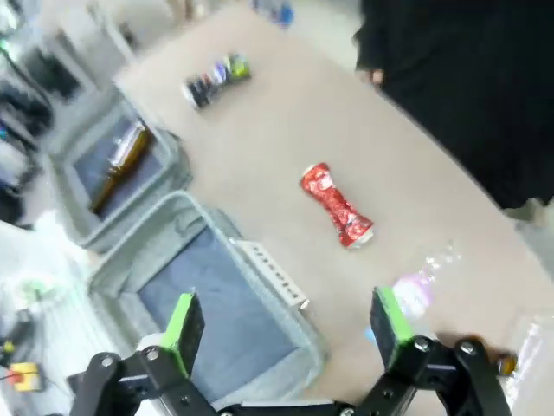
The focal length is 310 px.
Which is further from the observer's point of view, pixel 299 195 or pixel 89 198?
pixel 89 198

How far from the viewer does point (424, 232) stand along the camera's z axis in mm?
425

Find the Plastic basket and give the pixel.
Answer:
(260, 260)

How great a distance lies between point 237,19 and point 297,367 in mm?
724

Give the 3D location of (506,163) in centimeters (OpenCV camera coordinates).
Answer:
(38.6, -8.5, 42.5)

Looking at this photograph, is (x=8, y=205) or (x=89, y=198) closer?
(x=89, y=198)

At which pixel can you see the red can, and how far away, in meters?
(335, 204), 0.415 meters

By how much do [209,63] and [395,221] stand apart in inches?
19.23

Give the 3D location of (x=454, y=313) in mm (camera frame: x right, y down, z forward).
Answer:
(250, 140, 382)

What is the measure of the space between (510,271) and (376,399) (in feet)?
1.479

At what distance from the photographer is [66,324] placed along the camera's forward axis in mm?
614

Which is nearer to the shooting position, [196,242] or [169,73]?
[196,242]

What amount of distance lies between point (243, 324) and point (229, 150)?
0.285 meters

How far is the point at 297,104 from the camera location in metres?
0.531

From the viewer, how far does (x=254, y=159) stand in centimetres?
51.0

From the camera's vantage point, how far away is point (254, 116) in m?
0.538

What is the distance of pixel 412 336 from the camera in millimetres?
99

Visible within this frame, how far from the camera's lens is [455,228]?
0.418 m

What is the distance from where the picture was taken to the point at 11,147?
161.9 centimetres
